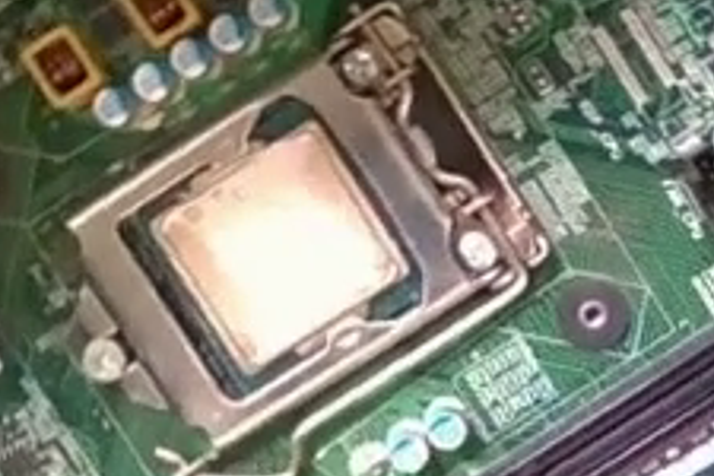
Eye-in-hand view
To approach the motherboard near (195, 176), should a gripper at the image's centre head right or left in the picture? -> left
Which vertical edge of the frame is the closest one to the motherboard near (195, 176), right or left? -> left
